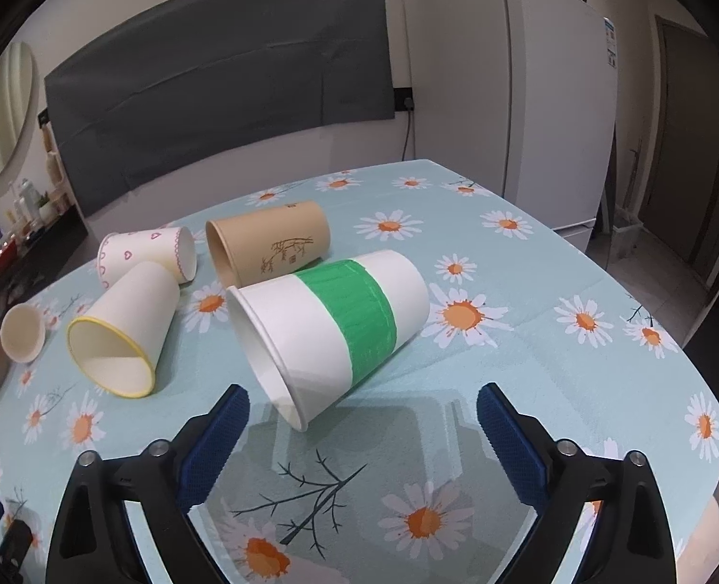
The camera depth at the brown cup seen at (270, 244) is 19.9 cm.
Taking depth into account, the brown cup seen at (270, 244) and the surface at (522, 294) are 19.3 cm apart.
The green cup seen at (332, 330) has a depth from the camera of 11.4 cm.
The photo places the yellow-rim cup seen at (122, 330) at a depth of 12.8 cm.
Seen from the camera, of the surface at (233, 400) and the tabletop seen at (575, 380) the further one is the tabletop seen at (575, 380).
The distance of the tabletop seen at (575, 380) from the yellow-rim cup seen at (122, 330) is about 27.5 cm.
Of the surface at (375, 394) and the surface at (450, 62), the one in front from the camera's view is the surface at (375, 394).
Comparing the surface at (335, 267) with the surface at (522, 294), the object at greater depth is the surface at (522, 294).
